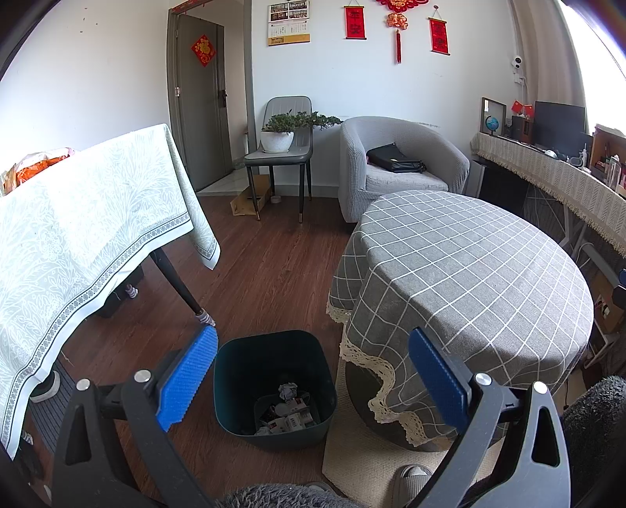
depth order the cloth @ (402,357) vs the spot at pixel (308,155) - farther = The spot at pixel (308,155).
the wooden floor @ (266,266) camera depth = 115.8 centimeters.
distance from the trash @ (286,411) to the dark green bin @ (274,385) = 8.6 centimeters.
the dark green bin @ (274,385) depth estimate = 60.9 centimeters.
